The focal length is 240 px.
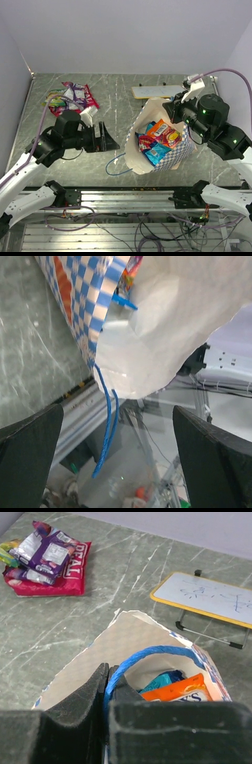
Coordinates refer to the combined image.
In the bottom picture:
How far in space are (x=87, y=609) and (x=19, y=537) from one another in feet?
1.277

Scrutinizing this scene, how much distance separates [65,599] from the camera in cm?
64.2

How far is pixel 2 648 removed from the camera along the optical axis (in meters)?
0.594

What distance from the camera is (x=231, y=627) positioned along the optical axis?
56.0 centimetres

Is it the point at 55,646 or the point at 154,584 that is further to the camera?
the point at 154,584

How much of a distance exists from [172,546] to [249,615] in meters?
0.349

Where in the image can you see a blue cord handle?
(145,653)

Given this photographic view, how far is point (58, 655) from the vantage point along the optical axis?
570mm

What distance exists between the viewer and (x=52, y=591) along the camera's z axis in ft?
2.046

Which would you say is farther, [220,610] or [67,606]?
[67,606]

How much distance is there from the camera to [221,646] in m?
0.542

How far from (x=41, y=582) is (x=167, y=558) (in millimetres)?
344

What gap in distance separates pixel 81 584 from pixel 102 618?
10.2 centimetres

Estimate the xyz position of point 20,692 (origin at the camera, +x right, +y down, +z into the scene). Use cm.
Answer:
(-23.8, 12.3, 53.7)

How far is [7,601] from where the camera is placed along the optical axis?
66.2cm

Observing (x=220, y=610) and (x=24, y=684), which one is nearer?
(x=220, y=610)

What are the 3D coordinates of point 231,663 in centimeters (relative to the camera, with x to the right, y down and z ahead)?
(22.4, 5.5, 52.2)

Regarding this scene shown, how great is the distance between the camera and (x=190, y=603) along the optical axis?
44.6 centimetres
